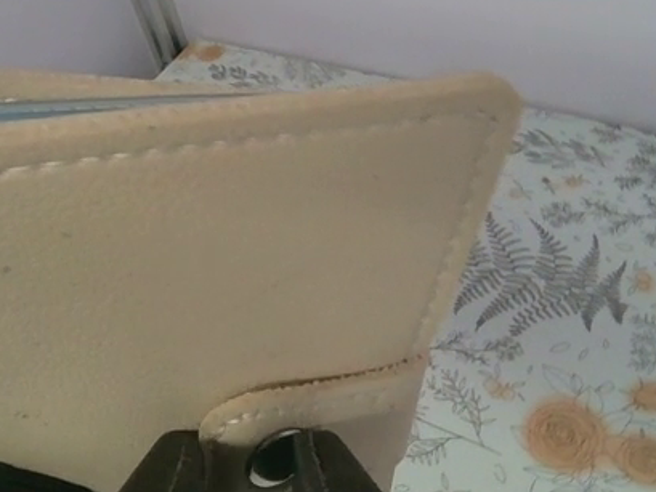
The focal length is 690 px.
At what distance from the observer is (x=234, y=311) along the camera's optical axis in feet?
0.250

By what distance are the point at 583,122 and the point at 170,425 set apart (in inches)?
21.33

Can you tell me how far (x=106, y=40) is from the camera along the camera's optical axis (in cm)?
67.5

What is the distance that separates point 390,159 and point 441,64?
56.7 centimetres

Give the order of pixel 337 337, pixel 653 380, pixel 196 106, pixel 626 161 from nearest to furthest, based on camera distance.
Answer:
1. pixel 196 106
2. pixel 337 337
3. pixel 653 380
4. pixel 626 161

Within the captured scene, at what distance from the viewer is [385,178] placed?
7.0 centimetres

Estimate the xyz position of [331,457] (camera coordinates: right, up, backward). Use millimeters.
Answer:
(0, -25, -82)

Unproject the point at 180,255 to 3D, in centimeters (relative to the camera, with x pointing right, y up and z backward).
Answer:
(-1.5, -0.1, -6.8)

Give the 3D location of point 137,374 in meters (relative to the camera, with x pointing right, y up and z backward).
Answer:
(-0.022, -0.015, -0.079)

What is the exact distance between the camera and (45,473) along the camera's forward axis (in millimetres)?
88

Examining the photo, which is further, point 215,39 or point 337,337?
point 215,39

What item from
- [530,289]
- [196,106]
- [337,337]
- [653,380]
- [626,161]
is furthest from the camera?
[626,161]

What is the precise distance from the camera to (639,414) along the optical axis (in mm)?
415

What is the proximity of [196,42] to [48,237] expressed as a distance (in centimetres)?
71.1

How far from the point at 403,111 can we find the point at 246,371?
0.037 metres

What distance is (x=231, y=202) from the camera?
66 mm

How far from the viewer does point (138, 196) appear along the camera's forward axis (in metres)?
0.062

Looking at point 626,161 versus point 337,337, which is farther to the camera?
point 626,161

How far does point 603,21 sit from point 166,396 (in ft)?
1.672

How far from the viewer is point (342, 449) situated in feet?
0.277

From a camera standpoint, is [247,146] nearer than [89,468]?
Yes

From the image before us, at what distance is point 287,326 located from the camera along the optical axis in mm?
80

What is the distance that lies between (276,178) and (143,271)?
0.055 feet
